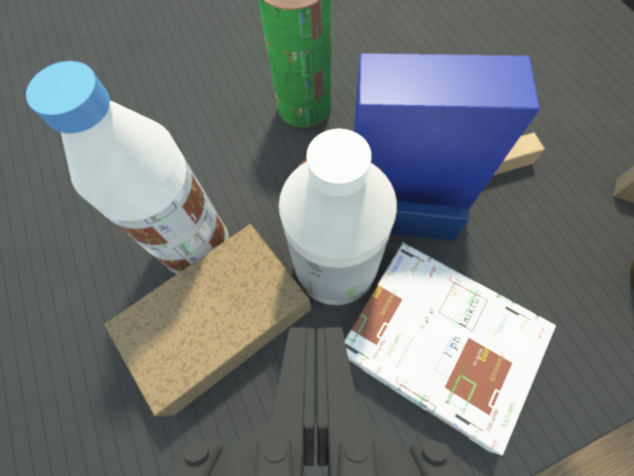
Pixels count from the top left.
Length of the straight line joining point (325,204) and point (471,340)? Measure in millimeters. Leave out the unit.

161

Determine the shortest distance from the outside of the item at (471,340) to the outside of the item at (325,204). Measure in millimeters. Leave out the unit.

5

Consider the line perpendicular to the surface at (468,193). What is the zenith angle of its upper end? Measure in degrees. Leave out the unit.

90

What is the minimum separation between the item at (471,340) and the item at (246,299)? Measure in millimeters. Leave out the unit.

36

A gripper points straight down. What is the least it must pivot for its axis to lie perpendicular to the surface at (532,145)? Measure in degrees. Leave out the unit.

0

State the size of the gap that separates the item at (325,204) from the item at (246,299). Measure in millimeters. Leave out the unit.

5

